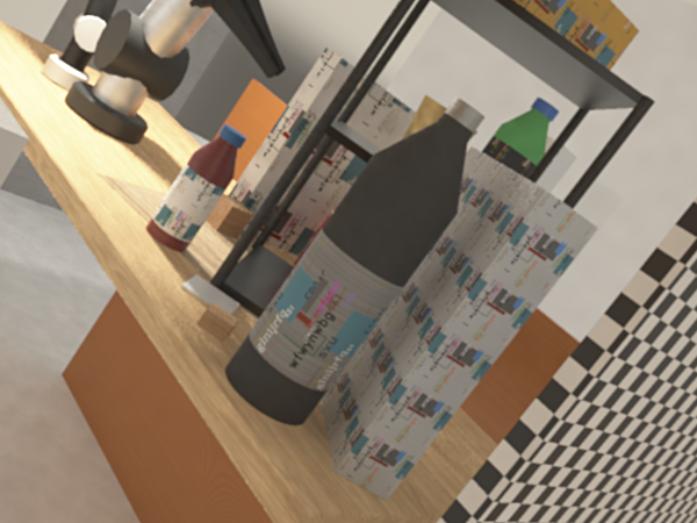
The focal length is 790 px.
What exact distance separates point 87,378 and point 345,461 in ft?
4.70

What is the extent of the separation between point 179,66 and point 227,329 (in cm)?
60.2

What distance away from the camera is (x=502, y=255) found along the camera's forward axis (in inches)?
24.48

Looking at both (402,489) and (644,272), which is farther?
(402,489)

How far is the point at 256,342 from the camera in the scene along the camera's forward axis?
26.85 inches

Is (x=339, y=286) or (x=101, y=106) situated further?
(x=101, y=106)

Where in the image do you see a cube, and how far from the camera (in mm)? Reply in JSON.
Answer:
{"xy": [229, 216], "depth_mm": 1098}

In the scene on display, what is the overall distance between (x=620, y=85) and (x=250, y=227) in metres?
0.42

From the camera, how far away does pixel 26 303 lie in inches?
87.10

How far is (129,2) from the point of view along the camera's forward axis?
2720mm

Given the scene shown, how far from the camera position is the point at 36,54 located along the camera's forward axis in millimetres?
1388

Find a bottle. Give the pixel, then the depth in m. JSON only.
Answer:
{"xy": [196, 191], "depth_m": 0.889}

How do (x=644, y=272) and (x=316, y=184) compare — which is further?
(x=316, y=184)

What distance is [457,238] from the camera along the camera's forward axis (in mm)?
711

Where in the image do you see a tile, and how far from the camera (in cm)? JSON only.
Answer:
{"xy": [209, 294], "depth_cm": 84.5}

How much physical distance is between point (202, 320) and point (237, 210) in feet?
1.20

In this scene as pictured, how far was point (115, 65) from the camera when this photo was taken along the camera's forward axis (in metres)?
1.17

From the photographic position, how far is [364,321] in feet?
2.19

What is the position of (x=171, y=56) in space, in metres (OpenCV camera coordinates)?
(-0.270, -0.312, 1.202)

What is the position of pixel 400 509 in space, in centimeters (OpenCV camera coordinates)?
(4.5, 21.4, 67.9)
